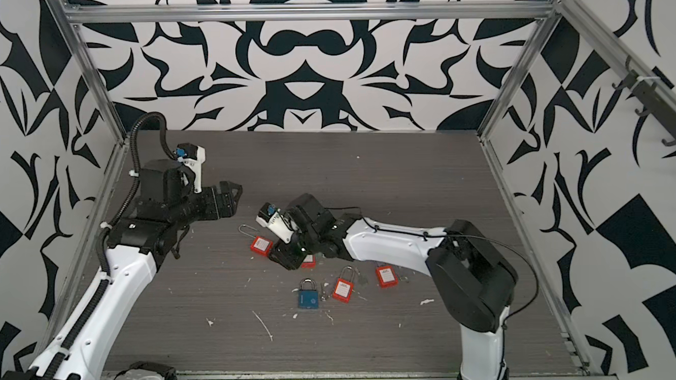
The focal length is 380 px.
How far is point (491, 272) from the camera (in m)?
0.53
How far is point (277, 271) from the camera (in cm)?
94.8
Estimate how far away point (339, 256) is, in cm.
71.3
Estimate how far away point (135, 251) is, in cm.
53.0
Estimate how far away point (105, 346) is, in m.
0.45
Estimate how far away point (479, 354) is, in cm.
59.0
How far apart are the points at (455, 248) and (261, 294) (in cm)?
49.2
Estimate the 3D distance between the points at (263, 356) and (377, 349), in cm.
24.6
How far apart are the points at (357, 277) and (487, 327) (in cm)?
43.9
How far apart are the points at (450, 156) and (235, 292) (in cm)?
77.2
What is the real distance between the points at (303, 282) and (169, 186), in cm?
44.5
